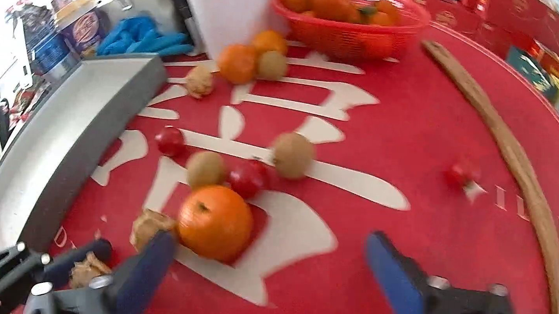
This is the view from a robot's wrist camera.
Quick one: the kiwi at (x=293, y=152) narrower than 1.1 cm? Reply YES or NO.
NO
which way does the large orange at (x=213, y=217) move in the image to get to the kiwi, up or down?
up
